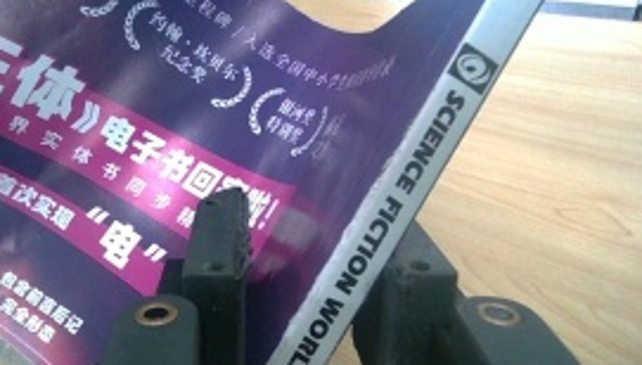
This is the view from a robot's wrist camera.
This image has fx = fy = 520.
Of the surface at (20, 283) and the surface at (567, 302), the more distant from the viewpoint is the surface at (567, 302).
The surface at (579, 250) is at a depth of 0.250 meters.
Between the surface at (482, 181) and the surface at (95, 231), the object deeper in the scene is the surface at (482, 181).
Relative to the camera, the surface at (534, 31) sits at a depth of 0.414 meters.
